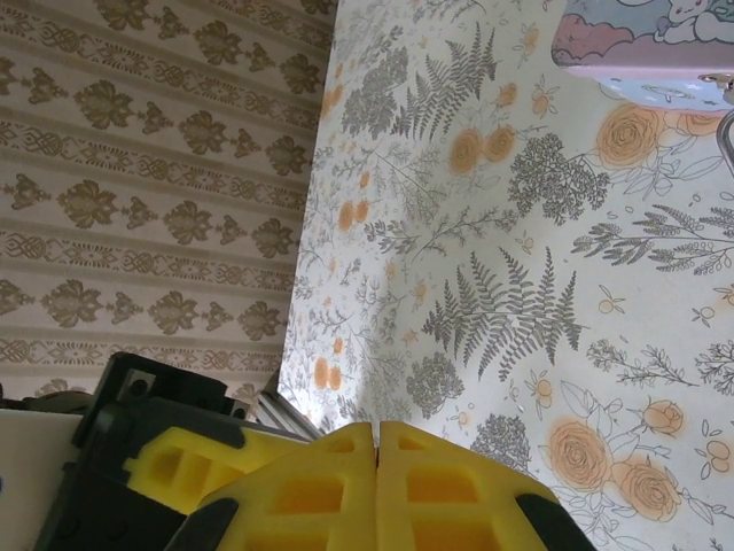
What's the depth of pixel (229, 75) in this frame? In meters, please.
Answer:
0.704 m
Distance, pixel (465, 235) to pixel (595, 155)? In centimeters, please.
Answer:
12.2 cm
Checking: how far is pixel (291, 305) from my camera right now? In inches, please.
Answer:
27.3 in
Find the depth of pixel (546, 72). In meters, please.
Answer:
0.325 m
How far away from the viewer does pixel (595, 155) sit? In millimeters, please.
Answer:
282 mm
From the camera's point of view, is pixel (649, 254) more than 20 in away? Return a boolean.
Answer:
false
